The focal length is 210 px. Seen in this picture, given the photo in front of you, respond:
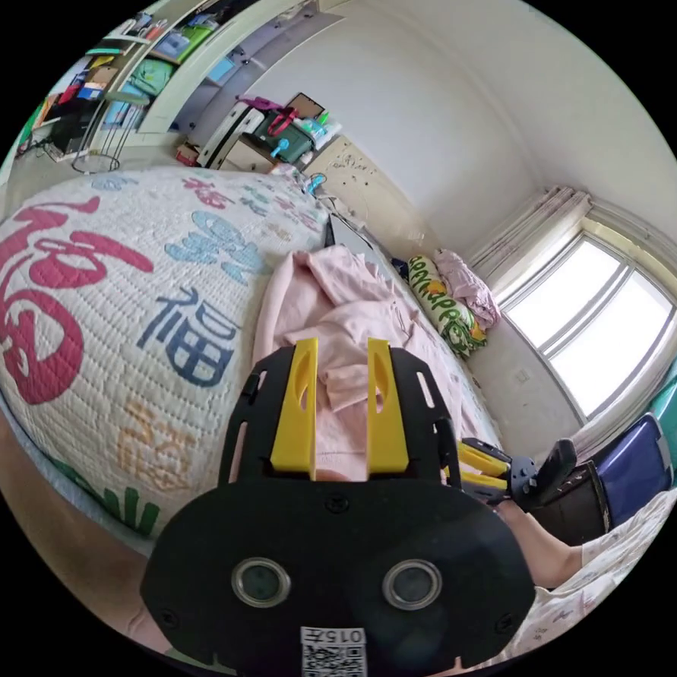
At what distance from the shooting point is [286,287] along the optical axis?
0.448 metres

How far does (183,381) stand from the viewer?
0.197m

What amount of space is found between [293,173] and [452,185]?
8.381 feet

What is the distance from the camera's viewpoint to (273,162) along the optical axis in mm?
1922

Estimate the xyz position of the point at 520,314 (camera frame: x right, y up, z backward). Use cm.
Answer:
(278.8, 35.4, -254.5)

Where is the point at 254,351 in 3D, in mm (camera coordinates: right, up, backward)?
(-119, -18, -288)

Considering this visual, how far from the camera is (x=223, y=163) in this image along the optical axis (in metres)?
1.859

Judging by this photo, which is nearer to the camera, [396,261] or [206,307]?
[206,307]

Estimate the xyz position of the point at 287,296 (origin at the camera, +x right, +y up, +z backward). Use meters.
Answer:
(-0.104, 0.085, -0.426)

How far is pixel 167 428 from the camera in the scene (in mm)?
165

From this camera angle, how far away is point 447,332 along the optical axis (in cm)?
228.9

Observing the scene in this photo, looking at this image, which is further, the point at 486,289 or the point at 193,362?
the point at 486,289

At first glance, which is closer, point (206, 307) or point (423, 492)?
point (423, 492)

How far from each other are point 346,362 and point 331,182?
3.220 metres

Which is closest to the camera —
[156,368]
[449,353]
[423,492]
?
[423,492]

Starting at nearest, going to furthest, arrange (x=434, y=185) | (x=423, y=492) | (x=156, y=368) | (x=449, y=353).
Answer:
(x=423, y=492) → (x=156, y=368) → (x=449, y=353) → (x=434, y=185)

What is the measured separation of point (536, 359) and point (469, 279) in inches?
50.57

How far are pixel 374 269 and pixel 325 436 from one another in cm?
106.9

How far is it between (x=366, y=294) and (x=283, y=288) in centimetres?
36.1

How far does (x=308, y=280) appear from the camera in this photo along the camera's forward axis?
538 mm

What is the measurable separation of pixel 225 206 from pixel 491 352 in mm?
3033

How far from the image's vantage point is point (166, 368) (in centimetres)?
18.7

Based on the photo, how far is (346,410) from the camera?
31.3 cm
